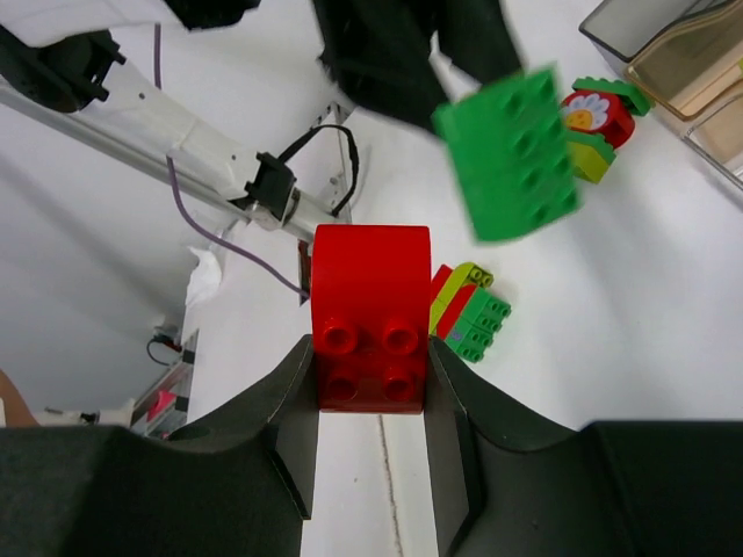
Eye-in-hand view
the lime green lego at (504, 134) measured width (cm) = 4.5
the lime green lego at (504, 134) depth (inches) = 7.2
